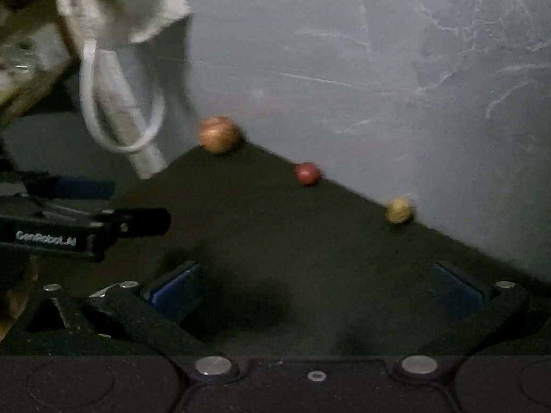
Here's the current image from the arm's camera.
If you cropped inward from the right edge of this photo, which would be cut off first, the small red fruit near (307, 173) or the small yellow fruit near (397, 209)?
The small yellow fruit.
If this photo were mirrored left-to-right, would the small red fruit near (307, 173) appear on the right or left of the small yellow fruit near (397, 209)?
Right.
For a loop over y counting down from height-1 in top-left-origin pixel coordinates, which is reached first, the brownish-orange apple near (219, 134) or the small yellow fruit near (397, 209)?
The small yellow fruit.
